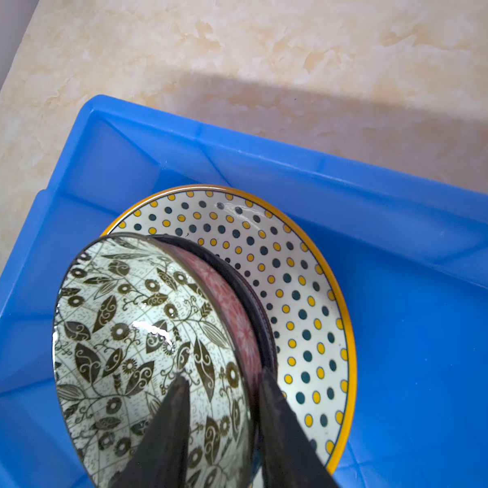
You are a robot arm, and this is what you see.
Tell me if the fingertips are on the left or right side of the blue bin at pixel (476, 261) as seen in the image.
Answer:
left
Would the dotted plate at pixel (301, 304) be close enough for the gripper if its fingertips can move just 0.23 m? Reply YES or NO.
Answer:
YES
The blue bin at pixel (476, 261) stays where it is. Does the leafy bowl at pixel (133, 338) need to be moved left or right to reach it?
Answer:
right
The blue bin at pixel (476, 261) stays where it is. Does the leafy bowl at pixel (133, 338) need to move up or down in the image to get there?
Answer:
up
Looking at this image, if the gripper moves 0.1 m forward, will the fingertips stop short of the leafy bowl at pixel (133, 338)? Reply YES or NO.
Answer:
NO
Would a 0.08 m advance of the gripper push its fingertips past the spot where they're even with the blue bin at pixel (476, 261)? Reply YES or NO.
Answer:
YES
